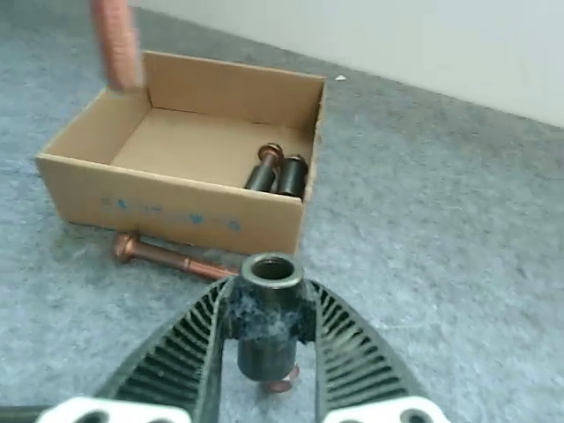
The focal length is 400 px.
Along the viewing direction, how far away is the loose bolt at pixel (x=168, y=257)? About 9.3 in.
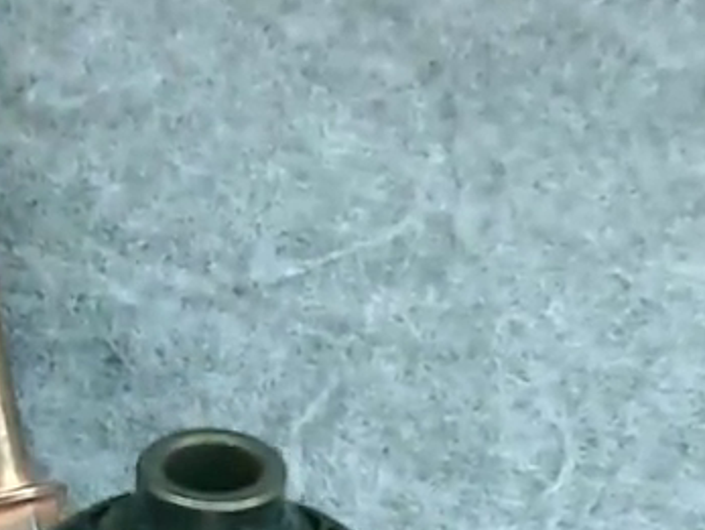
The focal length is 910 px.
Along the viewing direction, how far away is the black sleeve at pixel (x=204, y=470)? About 4.4 in.
